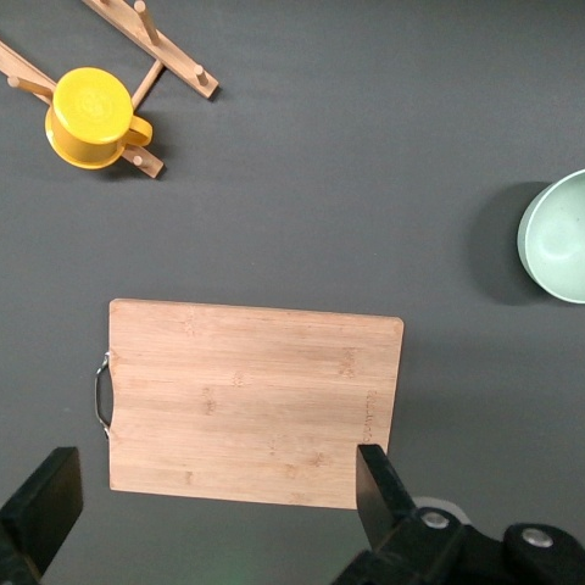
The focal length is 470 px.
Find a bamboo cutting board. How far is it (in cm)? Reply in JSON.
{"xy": [244, 402], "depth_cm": 55.4}
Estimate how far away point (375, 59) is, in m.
0.49
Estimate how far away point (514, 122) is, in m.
0.50
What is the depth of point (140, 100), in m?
0.50
